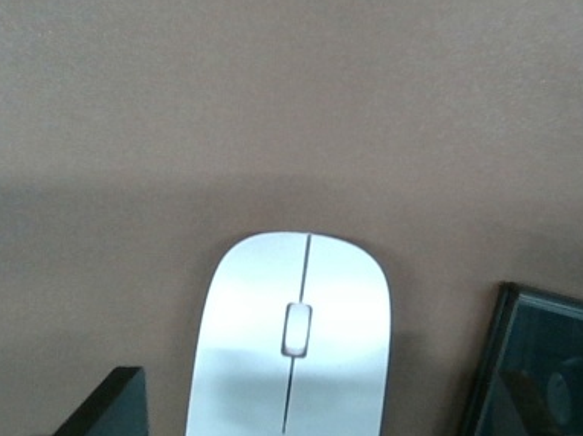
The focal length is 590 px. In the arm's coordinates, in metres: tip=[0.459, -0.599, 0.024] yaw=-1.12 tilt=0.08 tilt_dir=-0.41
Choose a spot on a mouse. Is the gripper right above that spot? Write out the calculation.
Mouse: at (293, 345)
Spot straight below the gripper: (320, 398)
Offset right in the picture ≈ -0.008 m
Offset up in the picture ≈ 0.016 m
Picture right, in the arm's axes = (cos(yaw), sin(yaw)) = (cos(-1.12), sin(-1.12)) = (0.436, -0.900)
Picture up, in the arm's axes = (-sin(yaw), cos(yaw)) = (0.900, 0.436)
Move = offset right * picture right + offset up * picture up = -0.008 * (0.436, -0.900) + 0.016 * (0.900, 0.436) = (0.011, 0.014) m
Goal = tip + move = (0.459, -0.599) + (0.011, 0.014) = (0.470, -0.585) m
Length of the move = sqrt(0.011^2 + 0.014^2) = 0.018 m
Lined up (within 0.02 m)? 0.018 < 0.02, so yes
